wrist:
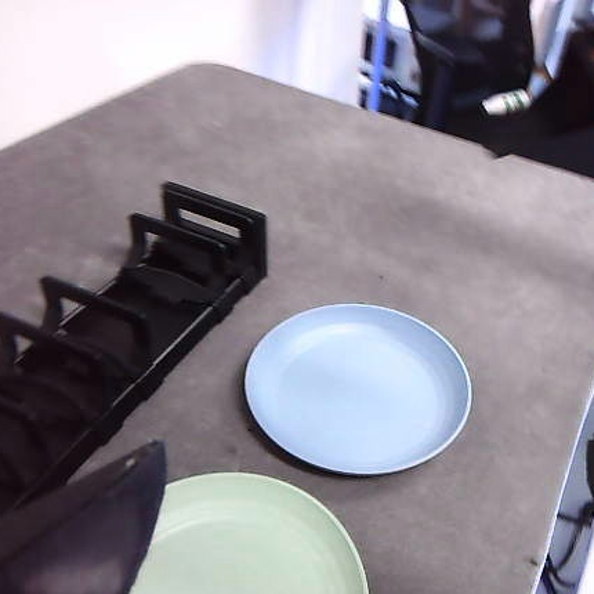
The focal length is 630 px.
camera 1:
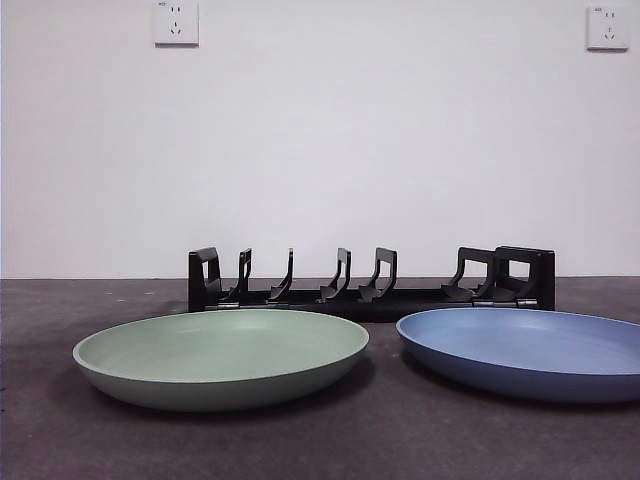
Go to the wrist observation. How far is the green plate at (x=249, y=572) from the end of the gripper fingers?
~34.8 cm
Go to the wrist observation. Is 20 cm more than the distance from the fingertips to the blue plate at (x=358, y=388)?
no
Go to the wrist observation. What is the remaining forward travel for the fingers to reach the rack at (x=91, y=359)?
~32.3 cm
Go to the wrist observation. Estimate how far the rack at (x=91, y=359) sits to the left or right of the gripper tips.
21.6 cm to the left
